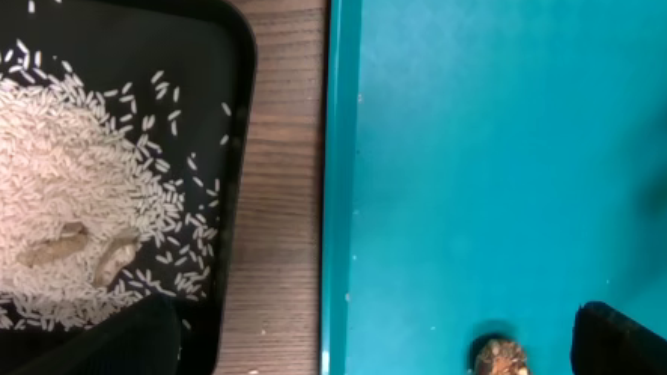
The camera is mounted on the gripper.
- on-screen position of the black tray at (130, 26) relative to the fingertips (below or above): above
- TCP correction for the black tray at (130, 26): left by 11 cm / up by 2 cm
